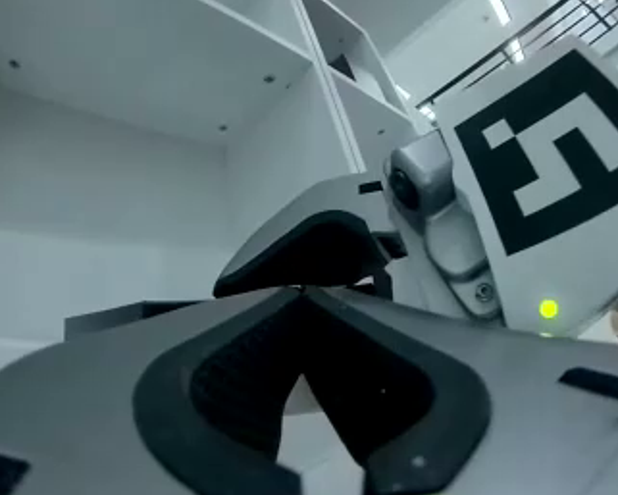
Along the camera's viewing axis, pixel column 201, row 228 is 45 cm out.
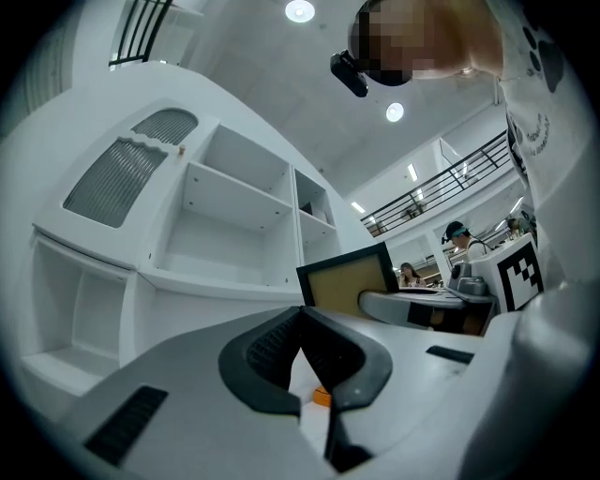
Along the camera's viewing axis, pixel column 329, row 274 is 17 cm out.
